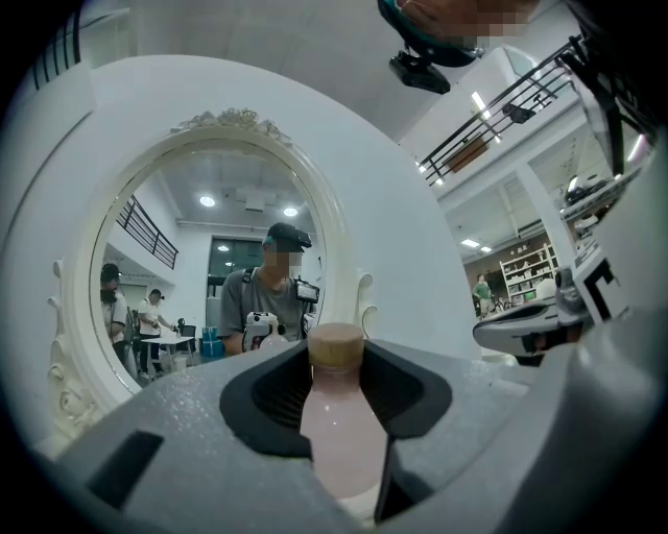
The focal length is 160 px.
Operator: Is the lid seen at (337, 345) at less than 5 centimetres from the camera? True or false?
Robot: false
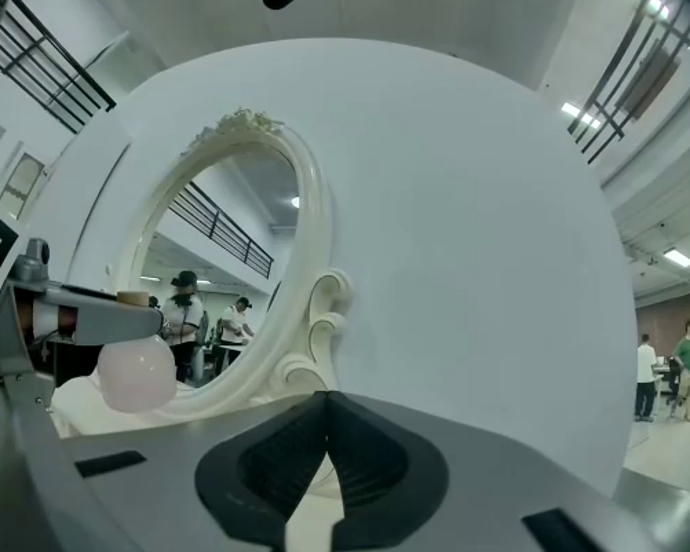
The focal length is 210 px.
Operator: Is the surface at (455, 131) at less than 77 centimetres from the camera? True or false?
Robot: true
